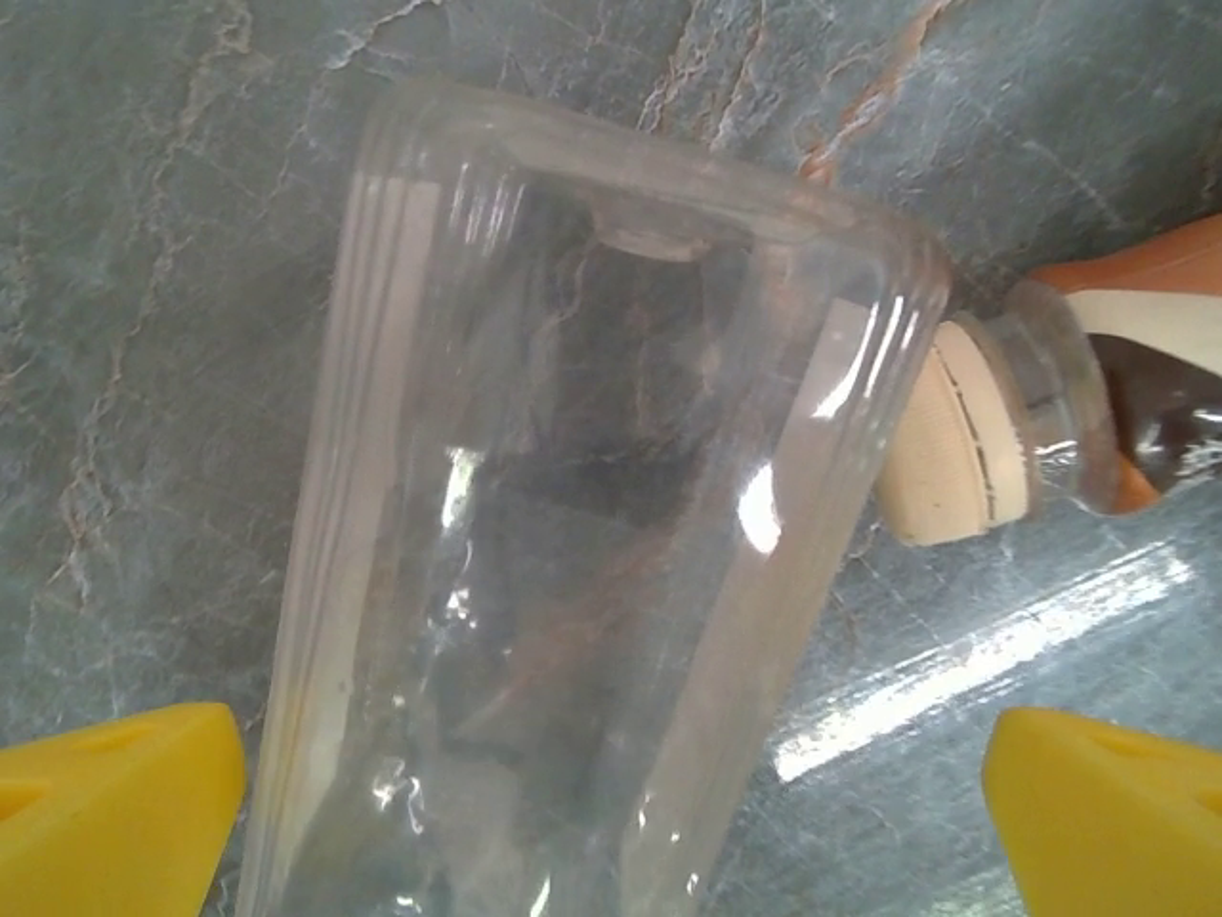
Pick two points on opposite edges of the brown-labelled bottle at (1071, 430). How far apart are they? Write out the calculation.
Real span ~ 3.5 cm
Edges: (1025, 279), (1097, 513)
Span in the image = sqrt((1097 - 1025)**2 + (513 - 279)**2) = 245 px
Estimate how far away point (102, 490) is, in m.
0.140
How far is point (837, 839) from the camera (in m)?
0.153
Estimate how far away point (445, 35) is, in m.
0.120
